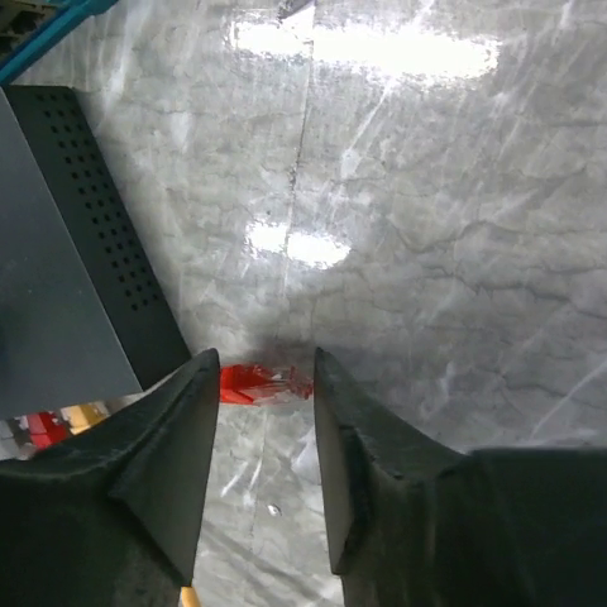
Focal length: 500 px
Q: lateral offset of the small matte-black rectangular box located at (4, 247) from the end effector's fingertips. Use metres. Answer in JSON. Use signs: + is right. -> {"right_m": -0.088}
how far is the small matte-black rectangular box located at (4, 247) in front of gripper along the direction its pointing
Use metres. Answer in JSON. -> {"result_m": 0.037}
